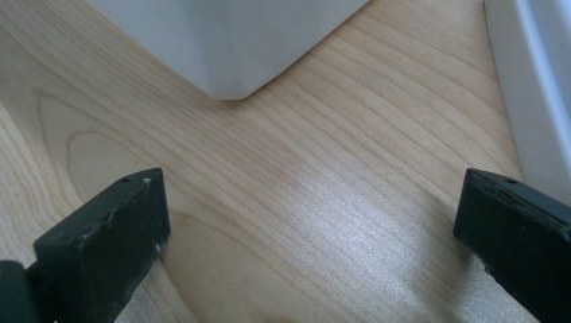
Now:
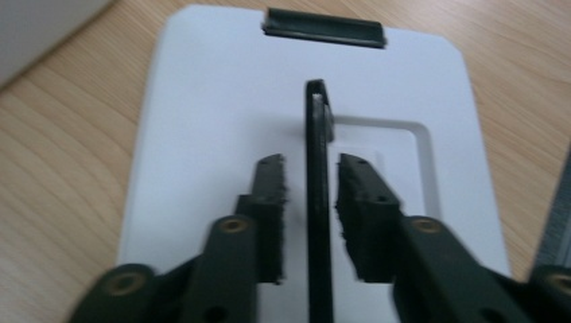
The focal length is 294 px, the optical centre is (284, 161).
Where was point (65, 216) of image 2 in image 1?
[435, 166]
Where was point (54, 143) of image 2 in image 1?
[396, 85]
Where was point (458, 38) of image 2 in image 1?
out of view
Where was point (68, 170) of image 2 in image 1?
[420, 114]
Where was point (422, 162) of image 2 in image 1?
out of view
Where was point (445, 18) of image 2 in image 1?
out of view
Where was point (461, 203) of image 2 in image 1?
out of view
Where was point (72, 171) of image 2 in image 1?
[426, 116]
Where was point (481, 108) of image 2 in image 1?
out of view
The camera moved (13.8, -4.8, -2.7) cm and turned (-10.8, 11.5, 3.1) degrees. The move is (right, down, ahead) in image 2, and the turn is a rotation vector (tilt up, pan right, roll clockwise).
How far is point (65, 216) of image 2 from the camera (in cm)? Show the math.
Same point in image 1: (435, 166)
Lens distortion: small
Corrected for the turn = (435, 166) rotated by (10.8, -11.5, -3.1) degrees = (367, 105)
Shift in x = 367 - 65 = 302 px
Pixels from centre = 367 - 284 = 83 px
Depth = (focal length · move right - pixels from centre · move ahead) / shift = (294 · 13.8 - 83 · (-2.7)) / 302 = (4057.2 - (-224.1)) / 302 = 4281.3 / 302 = 14.2 cm
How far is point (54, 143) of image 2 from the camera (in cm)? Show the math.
Same point in image 1: (396, 85)
Lens distortion: small
Corrected for the turn = (396, 85) rotated by (10.8, -11.5, -3.1) degrees = (332, 23)
Shift in x = 332 - 54 = 278 px
Pixels from centre = 332 - 284 = 48 px
Depth = (focal length · move right - pixels from centre · move ahead) / shift = (294 · 13.8 - 48 · (-2.7)) / 278 = (4057.2 - (-129.6)) / 278 = 4186.8 / 278 = 15.1 cm
